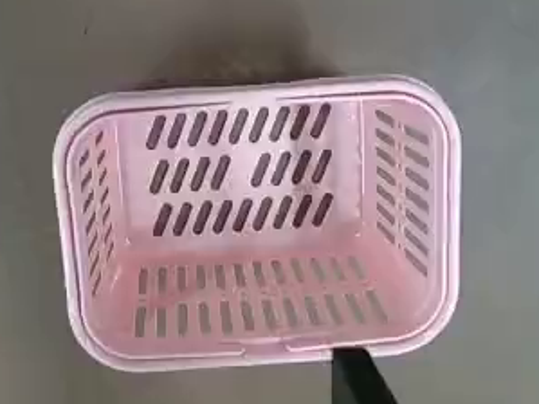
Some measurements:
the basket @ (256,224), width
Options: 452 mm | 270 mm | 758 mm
270 mm
